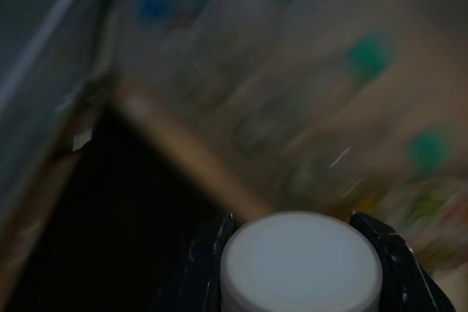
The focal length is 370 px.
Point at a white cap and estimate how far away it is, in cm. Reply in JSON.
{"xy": [300, 280], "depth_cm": 7.4}
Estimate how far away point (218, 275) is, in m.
0.07
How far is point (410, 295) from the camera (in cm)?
6.8
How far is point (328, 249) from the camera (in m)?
0.08
